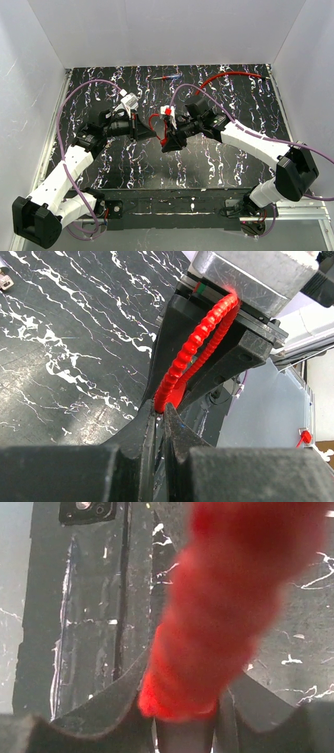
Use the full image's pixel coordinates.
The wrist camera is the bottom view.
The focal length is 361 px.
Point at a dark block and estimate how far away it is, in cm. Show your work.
Position in the image: (183, 739)
Opposite edges: (157, 740), (212, 738)
Span in pixels = sqrt((212 - 157)**2 + (740 - 738)**2) = 55 px
Real span ~ 1.6 cm
Distance from the camera = focal length * real span / span in pixels = 361 * 1.6 / 55 = 10.5 cm
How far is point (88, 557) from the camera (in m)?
0.392
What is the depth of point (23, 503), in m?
0.440
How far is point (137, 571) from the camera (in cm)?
36.9
